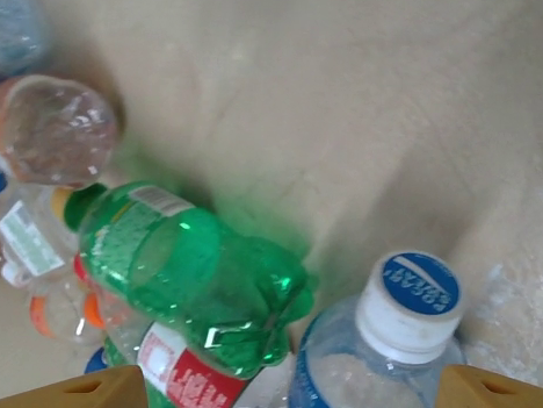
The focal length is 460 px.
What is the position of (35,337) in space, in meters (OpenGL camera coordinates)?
(-0.252, -0.143, -0.489)

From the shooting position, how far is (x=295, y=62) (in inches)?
6.49

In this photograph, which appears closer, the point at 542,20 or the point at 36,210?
the point at 542,20

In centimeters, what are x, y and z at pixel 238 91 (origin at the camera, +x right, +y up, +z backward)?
(-1.3, 4.6, -19.1)

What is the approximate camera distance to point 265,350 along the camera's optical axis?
0.19 meters

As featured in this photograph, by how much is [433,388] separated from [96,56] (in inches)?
8.71

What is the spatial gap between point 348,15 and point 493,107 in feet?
0.17

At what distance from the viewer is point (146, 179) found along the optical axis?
275 mm

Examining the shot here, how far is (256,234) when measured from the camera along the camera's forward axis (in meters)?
0.23

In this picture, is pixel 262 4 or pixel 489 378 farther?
pixel 262 4

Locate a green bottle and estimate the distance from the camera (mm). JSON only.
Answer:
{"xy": [187, 259], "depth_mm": 196}

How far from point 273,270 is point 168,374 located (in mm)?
98

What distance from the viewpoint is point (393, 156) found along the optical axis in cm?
15.8

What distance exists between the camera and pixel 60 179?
22.8 centimetres

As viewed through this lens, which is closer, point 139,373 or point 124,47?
point 139,373

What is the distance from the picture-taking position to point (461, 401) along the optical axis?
7.9 cm

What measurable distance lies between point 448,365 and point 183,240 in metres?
0.14

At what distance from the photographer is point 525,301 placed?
0.501 ft
